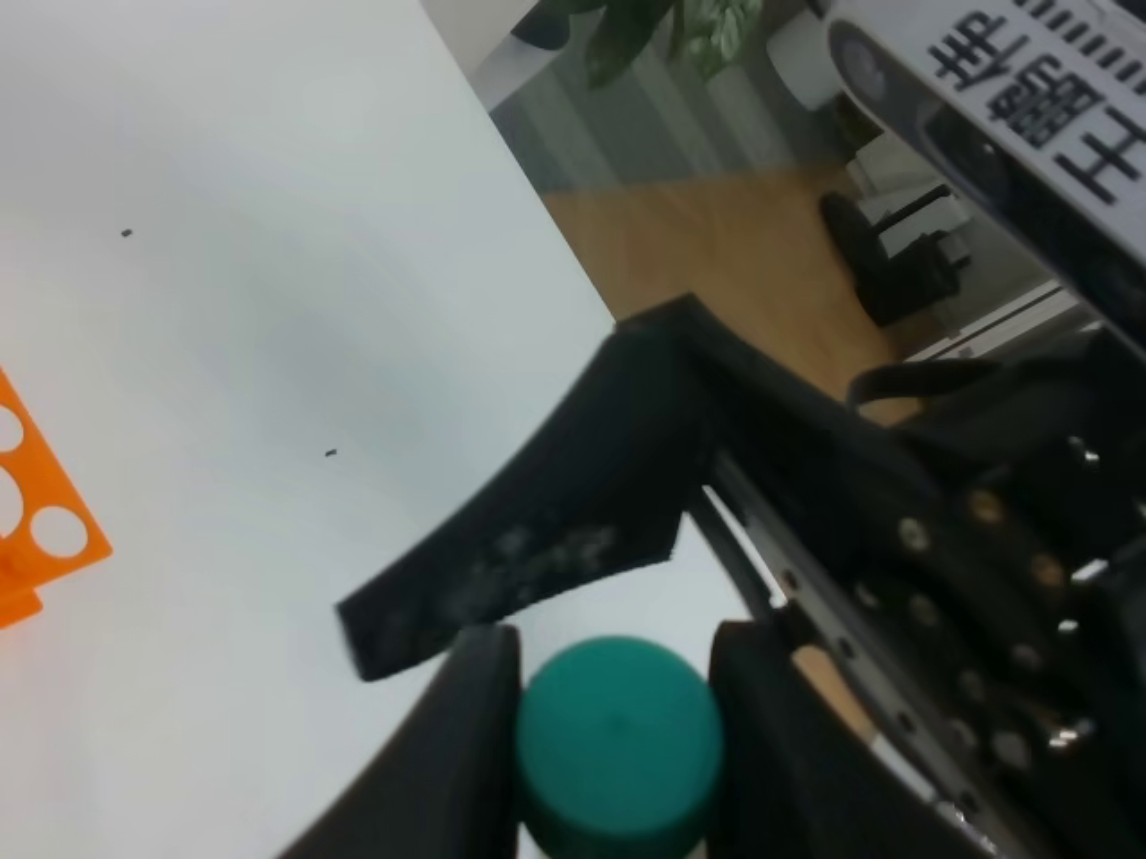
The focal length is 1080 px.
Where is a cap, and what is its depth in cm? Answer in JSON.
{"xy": [622, 741], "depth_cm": 10.4}
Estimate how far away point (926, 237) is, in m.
4.34
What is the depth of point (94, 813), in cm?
33.9
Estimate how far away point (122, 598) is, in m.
0.38
